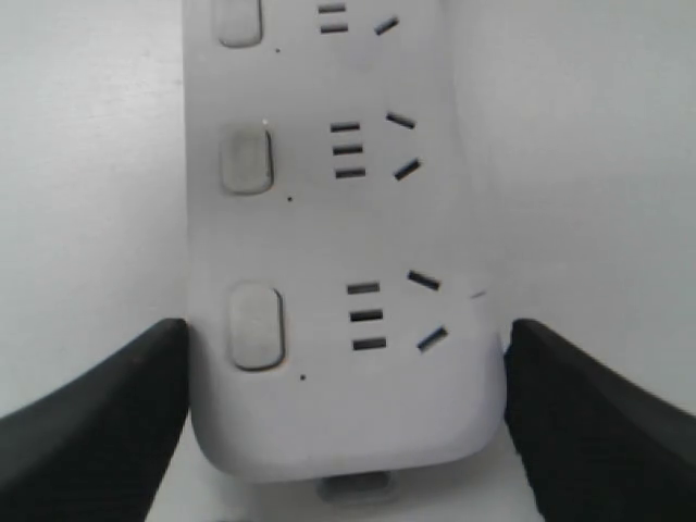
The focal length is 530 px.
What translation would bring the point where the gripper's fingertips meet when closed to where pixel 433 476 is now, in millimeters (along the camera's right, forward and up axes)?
(21, 18, -29)

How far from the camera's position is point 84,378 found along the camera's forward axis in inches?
3.46

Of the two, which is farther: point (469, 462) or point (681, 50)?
point (681, 50)

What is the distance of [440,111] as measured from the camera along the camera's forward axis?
0.424 ft

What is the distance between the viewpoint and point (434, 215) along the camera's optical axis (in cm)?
12.2

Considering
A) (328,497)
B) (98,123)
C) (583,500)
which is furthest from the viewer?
(98,123)

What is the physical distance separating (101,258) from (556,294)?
0.13 m

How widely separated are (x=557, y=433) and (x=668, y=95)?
125 millimetres

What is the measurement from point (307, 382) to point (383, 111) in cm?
6.5

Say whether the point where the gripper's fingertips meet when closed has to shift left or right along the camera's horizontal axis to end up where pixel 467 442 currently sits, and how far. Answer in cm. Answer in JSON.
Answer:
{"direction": "right", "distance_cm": 2.3}

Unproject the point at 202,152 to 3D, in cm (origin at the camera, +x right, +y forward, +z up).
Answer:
(-3.4, 12.6, 2.0)

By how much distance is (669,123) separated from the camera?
6.49 inches

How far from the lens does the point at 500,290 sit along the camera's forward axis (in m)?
0.15

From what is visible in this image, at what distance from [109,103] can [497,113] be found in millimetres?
119

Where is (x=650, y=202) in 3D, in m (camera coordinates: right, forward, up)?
(0.089, 0.158, 0.010)

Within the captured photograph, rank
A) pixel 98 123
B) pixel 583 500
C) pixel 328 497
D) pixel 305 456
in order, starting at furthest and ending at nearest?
1. pixel 98 123
2. pixel 328 497
3. pixel 305 456
4. pixel 583 500

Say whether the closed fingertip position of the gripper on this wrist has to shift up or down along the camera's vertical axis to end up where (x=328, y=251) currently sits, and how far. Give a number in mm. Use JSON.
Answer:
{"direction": "up", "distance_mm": 29}

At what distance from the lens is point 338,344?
114mm

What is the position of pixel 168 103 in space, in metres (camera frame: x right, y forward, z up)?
(-0.055, 0.166, 0.041)

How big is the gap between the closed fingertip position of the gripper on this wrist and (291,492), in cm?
4.0

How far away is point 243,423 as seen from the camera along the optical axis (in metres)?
0.11

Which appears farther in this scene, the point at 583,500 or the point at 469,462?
the point at 469,462

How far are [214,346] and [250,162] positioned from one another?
42 mm

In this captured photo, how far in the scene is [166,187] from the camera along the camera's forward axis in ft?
0.52

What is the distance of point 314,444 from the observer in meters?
0.11

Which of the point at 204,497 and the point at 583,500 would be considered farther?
the point at 204,497
